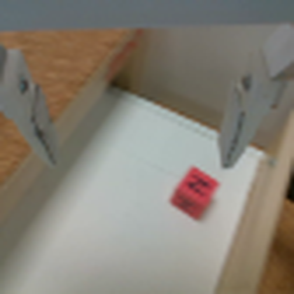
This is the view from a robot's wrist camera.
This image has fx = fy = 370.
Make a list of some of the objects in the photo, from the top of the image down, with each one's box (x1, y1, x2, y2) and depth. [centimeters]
wooden drawer: [0, 60, 294, 294], 30.8 cm
red letter cube: [172, 168, 217, 220], 37.4 cm

